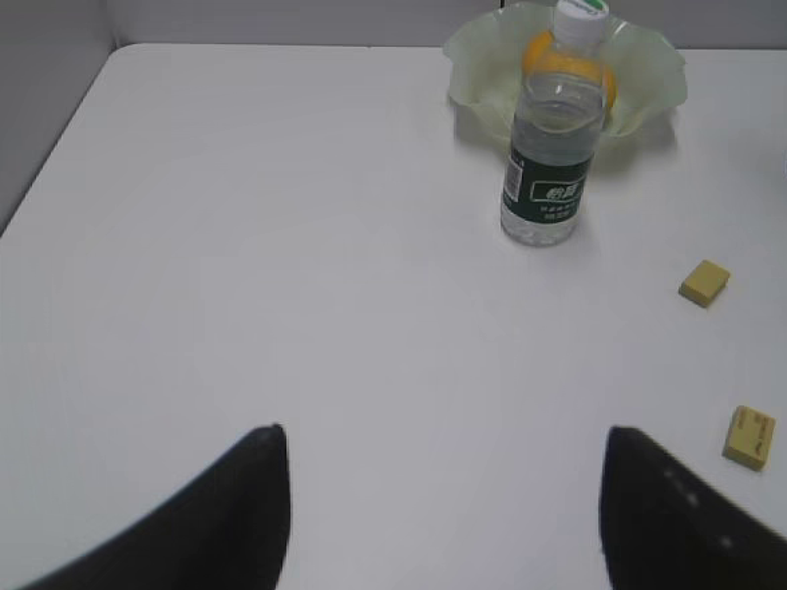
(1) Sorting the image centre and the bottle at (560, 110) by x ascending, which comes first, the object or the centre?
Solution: The centre.
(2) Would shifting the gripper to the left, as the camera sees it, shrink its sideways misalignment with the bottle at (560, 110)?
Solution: No.
